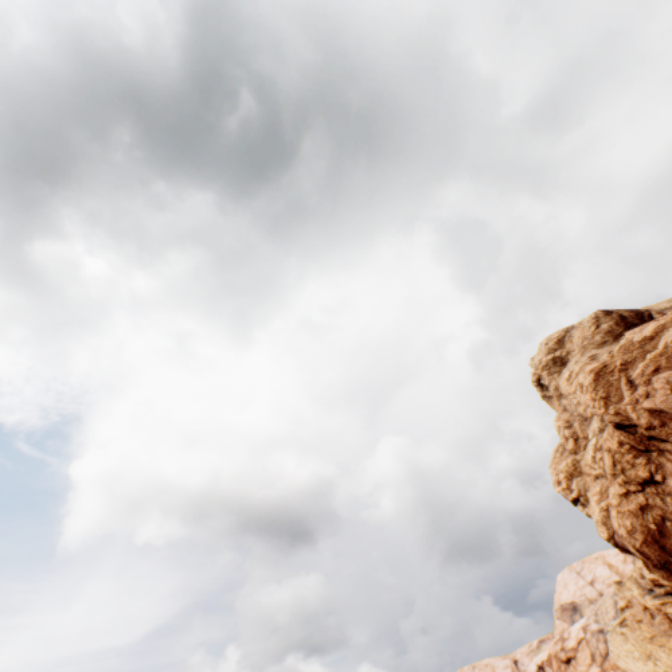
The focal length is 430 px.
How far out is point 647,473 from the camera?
20.3m

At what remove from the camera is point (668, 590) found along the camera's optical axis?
51.5 meters

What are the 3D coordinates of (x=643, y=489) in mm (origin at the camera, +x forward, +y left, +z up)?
(20523, -15361, -7670)

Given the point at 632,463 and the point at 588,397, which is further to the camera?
the point at 588,397

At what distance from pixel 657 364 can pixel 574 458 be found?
859 centimetres

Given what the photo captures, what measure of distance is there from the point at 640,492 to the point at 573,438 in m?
6.17

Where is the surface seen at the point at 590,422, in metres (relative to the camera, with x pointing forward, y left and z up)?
(25.74, -15.87, -5.42)

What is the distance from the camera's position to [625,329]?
3221cm

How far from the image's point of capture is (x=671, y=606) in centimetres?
5154

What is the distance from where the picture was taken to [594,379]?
22.5m

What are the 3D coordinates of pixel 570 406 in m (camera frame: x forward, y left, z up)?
(29.19, -16.56, -5.02)

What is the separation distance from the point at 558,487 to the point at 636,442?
815cm

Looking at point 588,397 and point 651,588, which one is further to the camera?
point 651,588

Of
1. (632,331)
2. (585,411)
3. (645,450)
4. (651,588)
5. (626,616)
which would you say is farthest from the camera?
(626,616)

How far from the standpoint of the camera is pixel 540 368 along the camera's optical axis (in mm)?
36382

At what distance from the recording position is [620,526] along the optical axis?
2145cm

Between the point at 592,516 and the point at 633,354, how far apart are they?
32.1 ft

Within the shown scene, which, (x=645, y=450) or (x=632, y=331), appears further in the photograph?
(x=632, y=331)

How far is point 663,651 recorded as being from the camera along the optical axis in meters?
55.8

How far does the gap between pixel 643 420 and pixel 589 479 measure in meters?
6.42

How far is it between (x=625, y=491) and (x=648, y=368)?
6279 millimetres

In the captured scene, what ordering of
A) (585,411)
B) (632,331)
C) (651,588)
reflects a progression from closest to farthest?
1. (632,331)
2. (585,411)
3. (651,588)

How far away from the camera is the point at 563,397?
100 feet
